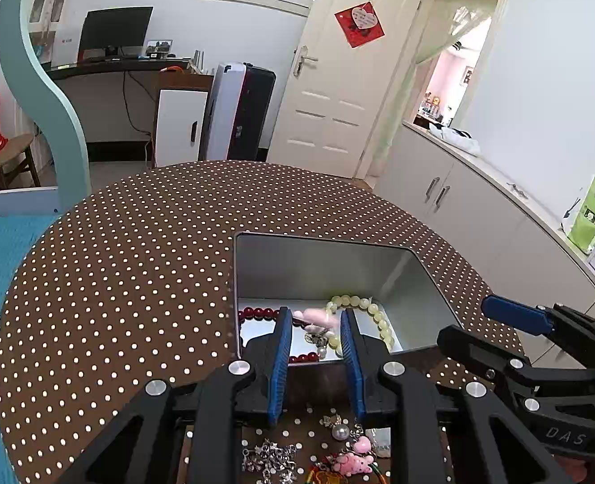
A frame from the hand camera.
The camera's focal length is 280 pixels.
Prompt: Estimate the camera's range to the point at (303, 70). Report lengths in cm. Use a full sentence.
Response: Seen from the camera, the point at (303, 70) lies at a depth of 176.0 centimeters.

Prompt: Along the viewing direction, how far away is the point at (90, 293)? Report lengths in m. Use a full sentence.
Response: The estimated depth of the point at (90, 293) from the camera is 0.175 meters.

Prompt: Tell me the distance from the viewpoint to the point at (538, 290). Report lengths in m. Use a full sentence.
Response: Relative to the camera, the point at (538, 290) sits at a depth of 0.618 meters.

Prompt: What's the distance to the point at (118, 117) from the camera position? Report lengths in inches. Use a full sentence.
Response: The distance between the lens and the point at (118, 117) is 63.3 inches.

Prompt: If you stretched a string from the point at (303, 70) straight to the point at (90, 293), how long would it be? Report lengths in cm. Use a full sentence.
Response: The 3D distance between the point at (303, 70) and the point at (90, 293) comes to 207.1 centimeters.

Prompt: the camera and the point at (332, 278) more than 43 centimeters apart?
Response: No

